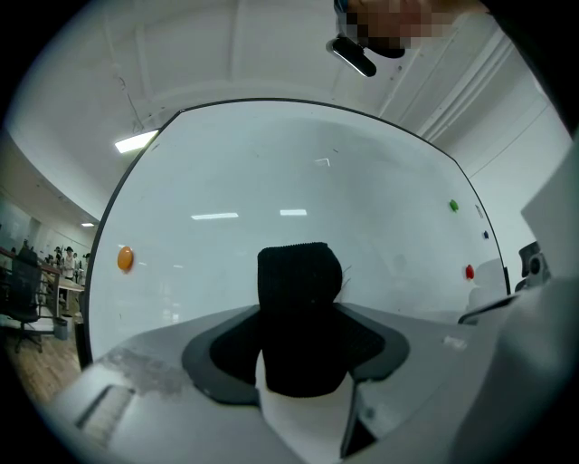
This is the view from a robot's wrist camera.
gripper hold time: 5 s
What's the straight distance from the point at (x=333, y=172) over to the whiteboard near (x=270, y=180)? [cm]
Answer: 9.0 cm.
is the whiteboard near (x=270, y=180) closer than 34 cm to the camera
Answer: Yes.
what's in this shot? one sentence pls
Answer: A fisheye view of a large whiteboard with a few coloured magnets on it, seen from a gripper in an office-like room.
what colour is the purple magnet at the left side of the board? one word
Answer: Orange
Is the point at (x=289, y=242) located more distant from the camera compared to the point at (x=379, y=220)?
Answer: No.
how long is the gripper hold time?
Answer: The gripper hold time is 5 s.
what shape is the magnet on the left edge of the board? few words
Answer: Round, like a disc
